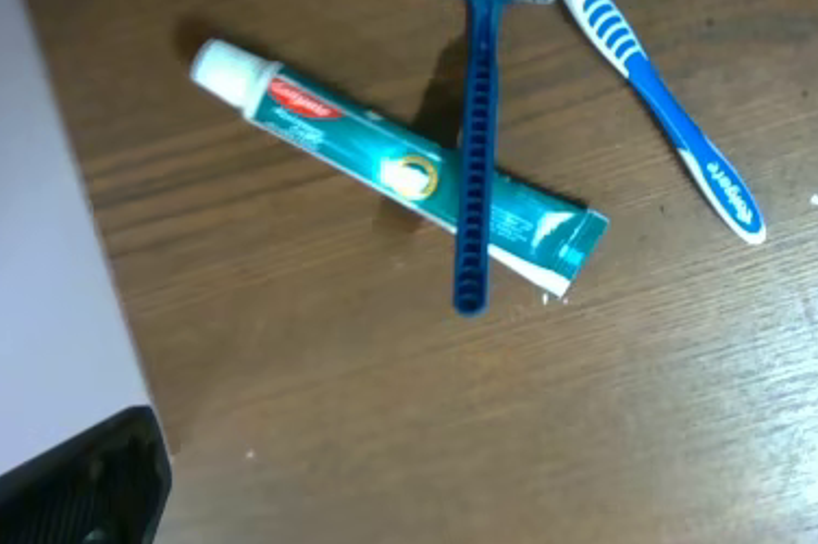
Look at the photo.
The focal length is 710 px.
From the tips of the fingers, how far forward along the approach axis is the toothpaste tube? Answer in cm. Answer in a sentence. The toothpaste tube is 14.9 centimeters ahead.
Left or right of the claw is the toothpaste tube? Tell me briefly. Going by the photo, right.
